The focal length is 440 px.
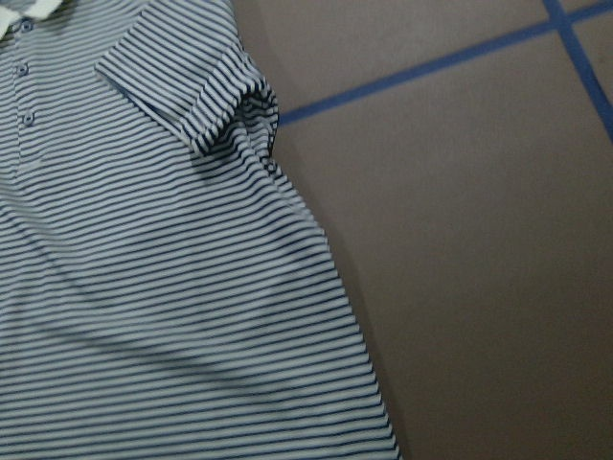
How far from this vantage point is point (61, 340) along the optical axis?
0.33 m

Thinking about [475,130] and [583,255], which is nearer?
[583,255]

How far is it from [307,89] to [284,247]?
0.12 meters

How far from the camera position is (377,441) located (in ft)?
0.88

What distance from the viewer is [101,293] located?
337mm

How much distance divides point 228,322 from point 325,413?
0.291 feet

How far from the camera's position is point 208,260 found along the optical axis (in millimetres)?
323

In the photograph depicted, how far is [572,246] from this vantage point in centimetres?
27.3

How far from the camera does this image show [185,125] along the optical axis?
344mm

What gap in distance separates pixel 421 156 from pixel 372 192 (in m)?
0.04

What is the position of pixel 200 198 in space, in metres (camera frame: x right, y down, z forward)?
(-0.081, -0.023, 0.336)

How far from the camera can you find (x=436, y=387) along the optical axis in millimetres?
273

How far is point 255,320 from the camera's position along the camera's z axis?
304 millimetres

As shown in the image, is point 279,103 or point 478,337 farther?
point 279,103

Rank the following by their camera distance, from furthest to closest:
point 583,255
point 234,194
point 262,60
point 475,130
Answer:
point 262,60 → point 234,194 → point 475,130 → point 583,255

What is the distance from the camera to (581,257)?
270 mm

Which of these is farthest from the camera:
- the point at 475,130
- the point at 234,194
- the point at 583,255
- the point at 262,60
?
the point at 262,60

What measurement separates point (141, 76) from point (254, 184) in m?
0.14

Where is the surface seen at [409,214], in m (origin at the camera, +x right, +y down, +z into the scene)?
(0.069, -0.010, 0.300)

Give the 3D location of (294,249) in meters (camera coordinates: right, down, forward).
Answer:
(-0.009, 0.014, 0.304)

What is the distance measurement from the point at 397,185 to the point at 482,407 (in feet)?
0.49

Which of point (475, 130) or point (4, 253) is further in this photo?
point (4, 253)

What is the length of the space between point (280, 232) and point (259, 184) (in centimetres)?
4.0
